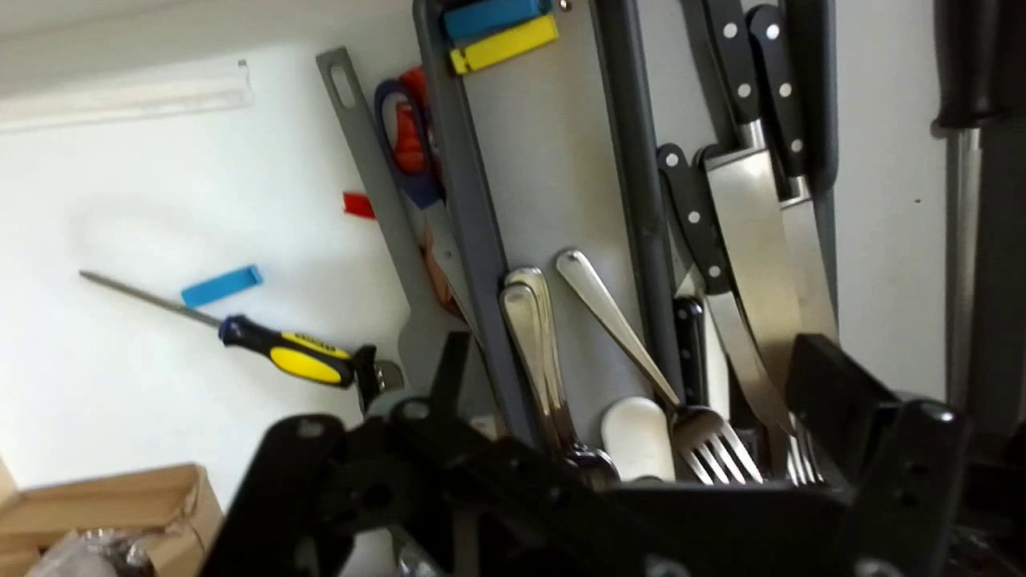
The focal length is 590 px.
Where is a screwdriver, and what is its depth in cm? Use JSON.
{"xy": [304, 357], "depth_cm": 39.9}
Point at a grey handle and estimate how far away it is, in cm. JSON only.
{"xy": [575, 267], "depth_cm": 38.5}
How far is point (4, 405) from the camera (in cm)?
43.9
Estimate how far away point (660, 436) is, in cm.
42.6
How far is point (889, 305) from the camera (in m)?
0.408
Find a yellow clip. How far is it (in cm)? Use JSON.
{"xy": [535, 33], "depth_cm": 33.7}
